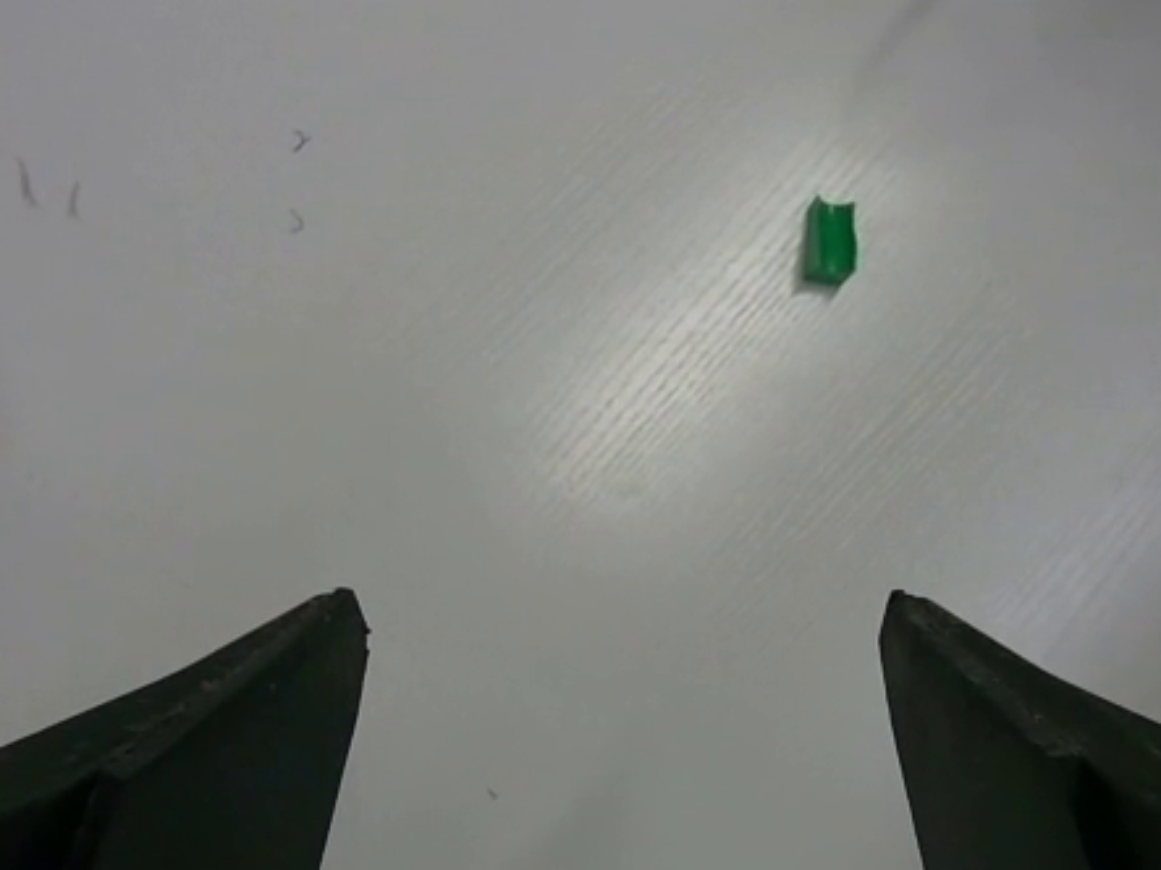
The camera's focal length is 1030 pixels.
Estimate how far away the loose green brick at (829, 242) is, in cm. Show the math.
True span ≈ 3.4 cm
Edge pixels: (823, 292), (834, 203)
Span in the image = sqrt((834 - 823)^2 + (292 - 203)^2) = 90 px
Distance = focal length * true span / span in the image = 1030 * 3.4 / 90 = 38.9 cm
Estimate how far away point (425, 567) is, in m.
0.369
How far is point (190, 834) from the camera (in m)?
0.097
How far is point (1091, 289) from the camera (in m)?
0.416
